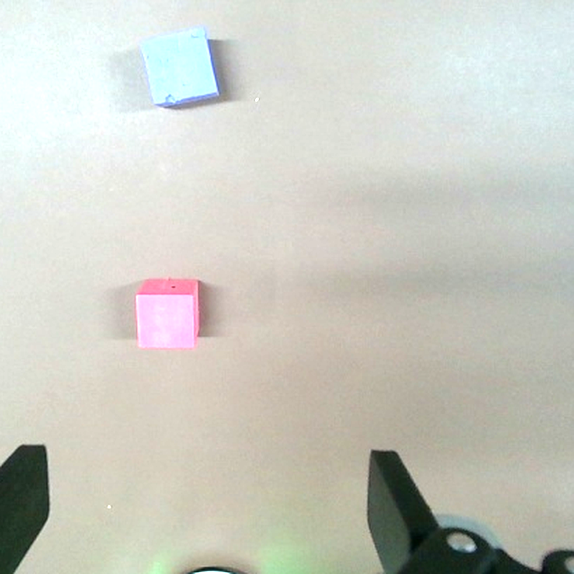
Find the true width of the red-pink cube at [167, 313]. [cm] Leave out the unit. 6.5
